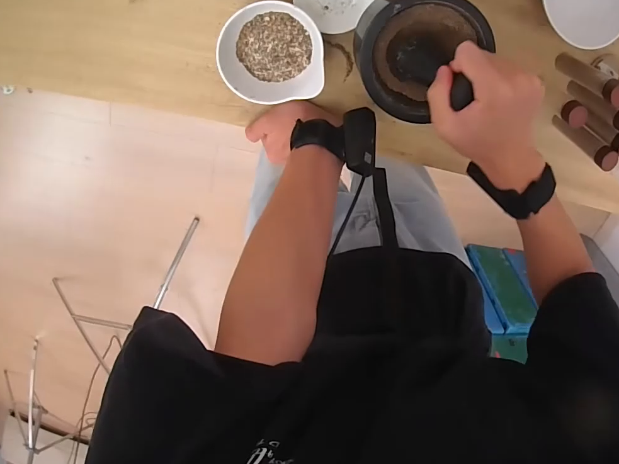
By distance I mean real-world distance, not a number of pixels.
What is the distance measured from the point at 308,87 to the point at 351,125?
6.2cm

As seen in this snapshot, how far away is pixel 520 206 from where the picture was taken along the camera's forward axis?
31.1 centimetres

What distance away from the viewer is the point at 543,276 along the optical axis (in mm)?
345

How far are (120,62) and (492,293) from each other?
1.511m

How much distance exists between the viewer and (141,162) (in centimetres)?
136.0

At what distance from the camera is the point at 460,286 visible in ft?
1.609

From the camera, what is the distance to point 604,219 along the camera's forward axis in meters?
1.632

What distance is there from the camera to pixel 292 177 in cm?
36.4

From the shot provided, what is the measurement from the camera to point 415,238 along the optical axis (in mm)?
535

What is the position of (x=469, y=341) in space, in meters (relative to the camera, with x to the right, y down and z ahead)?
(0.194, 0.141, 0.443)

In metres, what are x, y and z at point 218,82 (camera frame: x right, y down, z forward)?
(-0.114, -0.173, 0.429)

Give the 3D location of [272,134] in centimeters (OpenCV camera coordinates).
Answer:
(-4.6, -11.6, 45.9)

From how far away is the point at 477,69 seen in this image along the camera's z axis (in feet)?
0.857

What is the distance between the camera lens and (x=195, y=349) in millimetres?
219
